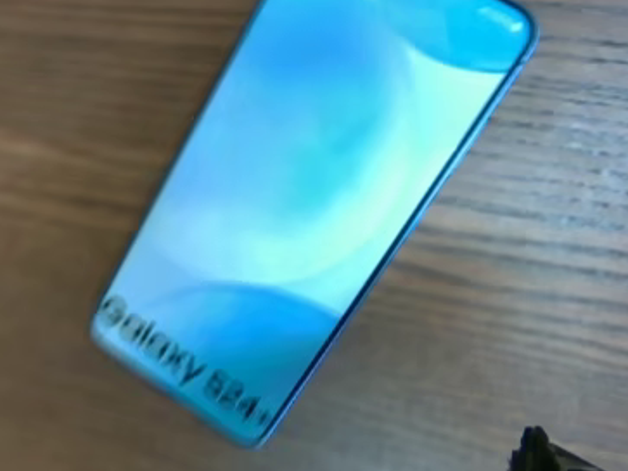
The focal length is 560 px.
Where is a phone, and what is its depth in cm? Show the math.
Position in the image: (381, 54)
Endpoints: (203, 107), (401, 240)
Span in pixels = √((401 − 203)² + (240 − 107)²) = 239 px
Physical span ≈ 7.5 cm
Distance from the camera = focal length × physical span / span in pixels = 560 × 7.5 / 239 = 17.6 cm
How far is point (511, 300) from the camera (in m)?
0.175
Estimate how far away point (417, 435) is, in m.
0.190
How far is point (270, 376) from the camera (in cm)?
18.9
